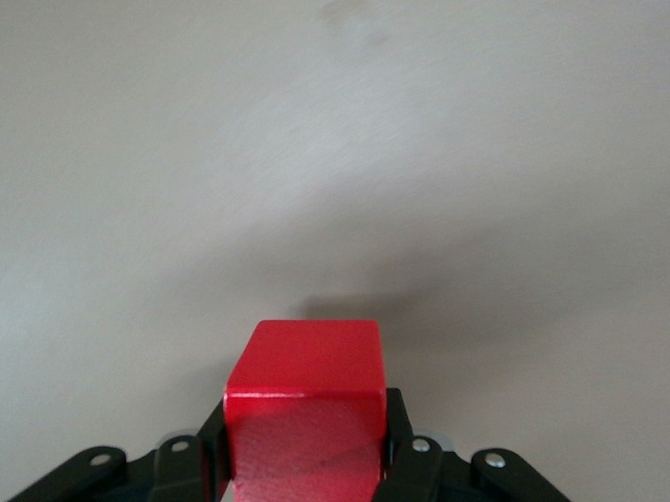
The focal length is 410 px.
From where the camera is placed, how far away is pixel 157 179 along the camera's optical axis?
19.7 cm

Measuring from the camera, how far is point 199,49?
7.34 inches

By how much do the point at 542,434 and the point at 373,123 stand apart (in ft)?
0.603

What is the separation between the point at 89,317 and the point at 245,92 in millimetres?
140

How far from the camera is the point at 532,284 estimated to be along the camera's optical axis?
7.90 inches

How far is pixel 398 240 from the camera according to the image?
0.652 feet

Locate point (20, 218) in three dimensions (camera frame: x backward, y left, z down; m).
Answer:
(-0.202, 0.160, -0.019)

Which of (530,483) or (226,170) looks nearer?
(530,483)

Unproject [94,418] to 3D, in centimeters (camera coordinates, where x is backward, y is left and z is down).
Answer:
(-22.0, 13.3, 8.9)

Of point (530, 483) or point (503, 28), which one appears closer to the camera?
point (530, 483)

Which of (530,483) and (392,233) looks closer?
(530,483)

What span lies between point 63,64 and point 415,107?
166 millimetres

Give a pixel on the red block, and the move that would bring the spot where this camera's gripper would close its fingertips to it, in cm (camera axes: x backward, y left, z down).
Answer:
[305, 403], offset (4.6, -0.1, -1.9)

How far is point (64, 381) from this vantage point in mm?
216

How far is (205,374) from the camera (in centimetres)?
21.3

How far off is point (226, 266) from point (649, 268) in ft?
0.686

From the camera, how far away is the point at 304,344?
0.475 feet

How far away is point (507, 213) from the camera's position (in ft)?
0.641
